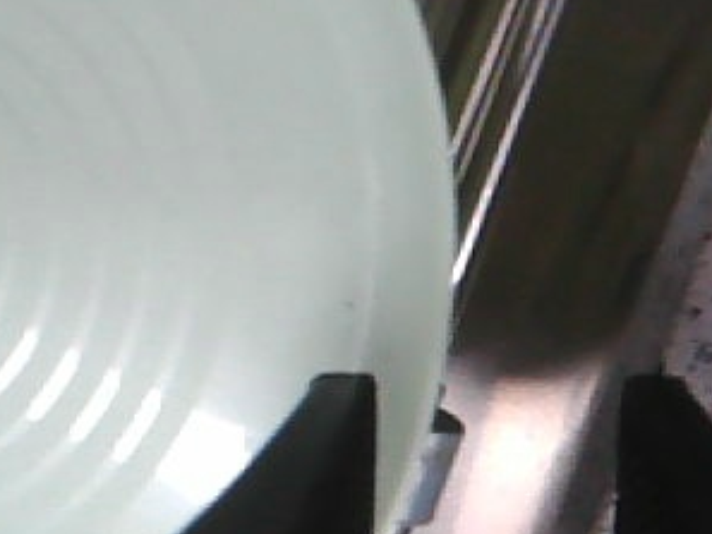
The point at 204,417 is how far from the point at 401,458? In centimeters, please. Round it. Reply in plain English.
They're about 4 cm apart.
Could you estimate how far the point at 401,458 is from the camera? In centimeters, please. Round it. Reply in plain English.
It's roughly 16 cm from the lens.
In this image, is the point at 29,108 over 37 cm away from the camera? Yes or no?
No
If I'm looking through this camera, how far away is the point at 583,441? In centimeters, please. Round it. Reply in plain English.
Its depth is about 17 cm.
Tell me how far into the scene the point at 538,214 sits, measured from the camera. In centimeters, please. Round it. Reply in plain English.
The camera is 18 cm from the point at 538,214.
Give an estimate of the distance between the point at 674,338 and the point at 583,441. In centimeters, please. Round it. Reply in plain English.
Around 2 cm.
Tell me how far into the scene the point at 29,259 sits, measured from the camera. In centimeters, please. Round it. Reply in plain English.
About 18 cm from the camera.
